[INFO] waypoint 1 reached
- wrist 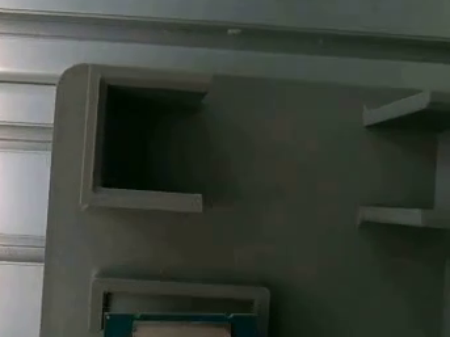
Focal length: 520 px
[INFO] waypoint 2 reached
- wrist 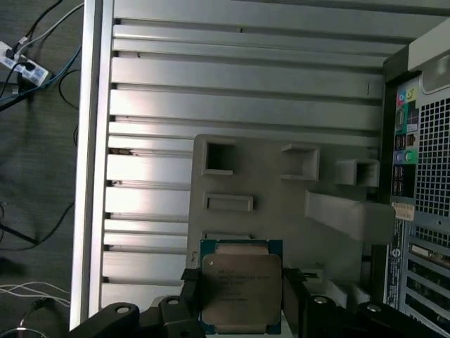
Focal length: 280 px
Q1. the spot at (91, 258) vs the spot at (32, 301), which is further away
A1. spot at (32, 301)

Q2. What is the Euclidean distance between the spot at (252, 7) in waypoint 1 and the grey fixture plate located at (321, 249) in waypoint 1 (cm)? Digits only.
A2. 8.7

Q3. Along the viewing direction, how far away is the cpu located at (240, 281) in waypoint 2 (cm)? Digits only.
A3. 14.3

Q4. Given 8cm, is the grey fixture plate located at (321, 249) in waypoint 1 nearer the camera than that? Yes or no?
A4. No.

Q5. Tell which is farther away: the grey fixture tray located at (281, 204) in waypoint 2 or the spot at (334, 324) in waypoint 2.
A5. grey fixture tray located at (281, 204) in waypoint 2

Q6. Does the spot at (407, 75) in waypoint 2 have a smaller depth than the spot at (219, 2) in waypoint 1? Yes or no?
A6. No.

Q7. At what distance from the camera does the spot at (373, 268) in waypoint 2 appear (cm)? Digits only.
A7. 33.4

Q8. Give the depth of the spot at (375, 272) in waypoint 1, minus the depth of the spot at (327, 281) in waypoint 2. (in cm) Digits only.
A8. -15.4

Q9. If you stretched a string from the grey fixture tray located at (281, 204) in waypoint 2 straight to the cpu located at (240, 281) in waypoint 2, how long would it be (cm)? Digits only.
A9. 20.6

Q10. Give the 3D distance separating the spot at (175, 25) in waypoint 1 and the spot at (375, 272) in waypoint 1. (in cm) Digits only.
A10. 11.0

